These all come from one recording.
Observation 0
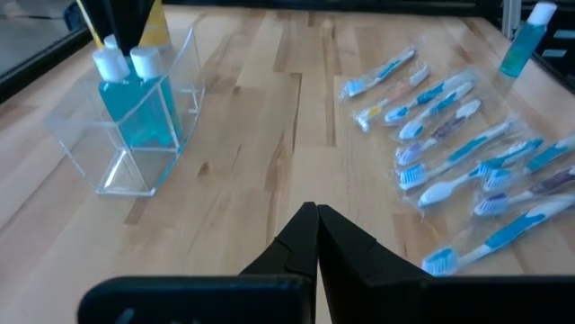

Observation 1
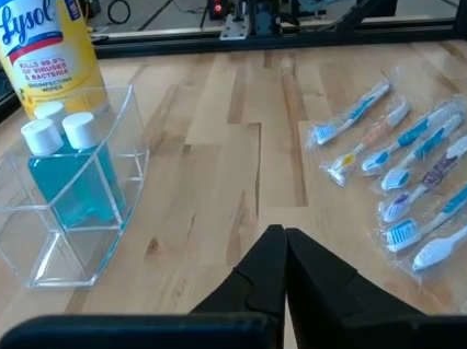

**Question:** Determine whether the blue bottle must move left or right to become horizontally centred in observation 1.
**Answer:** Right.

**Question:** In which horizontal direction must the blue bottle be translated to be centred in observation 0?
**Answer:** Left.

